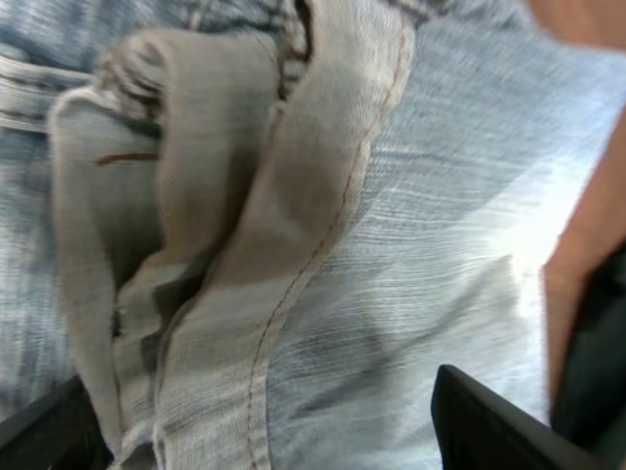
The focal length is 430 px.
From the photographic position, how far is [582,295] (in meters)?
0.423

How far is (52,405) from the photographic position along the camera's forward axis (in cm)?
6.9

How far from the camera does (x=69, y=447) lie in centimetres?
7.4

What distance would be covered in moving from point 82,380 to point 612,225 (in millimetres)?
461

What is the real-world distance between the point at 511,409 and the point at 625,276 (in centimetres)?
45.1

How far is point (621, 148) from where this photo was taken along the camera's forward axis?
35.7cm

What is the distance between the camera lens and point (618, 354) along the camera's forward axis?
0.509m

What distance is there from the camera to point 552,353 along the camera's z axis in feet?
1.396

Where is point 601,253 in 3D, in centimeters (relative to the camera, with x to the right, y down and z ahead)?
(27.1, 1.8, 41.9)

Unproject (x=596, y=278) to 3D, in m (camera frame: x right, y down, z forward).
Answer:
(0.268, 0.041, 0.421)

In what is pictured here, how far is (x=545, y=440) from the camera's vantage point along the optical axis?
2.57 inches

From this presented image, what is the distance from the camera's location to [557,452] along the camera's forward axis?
0.062m

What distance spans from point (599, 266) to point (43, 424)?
18.93 inches

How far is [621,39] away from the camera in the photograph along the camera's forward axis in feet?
0.952

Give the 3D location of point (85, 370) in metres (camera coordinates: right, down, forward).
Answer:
(-0.047, 0.028, 0.083)

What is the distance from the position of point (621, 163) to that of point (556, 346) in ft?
0.583
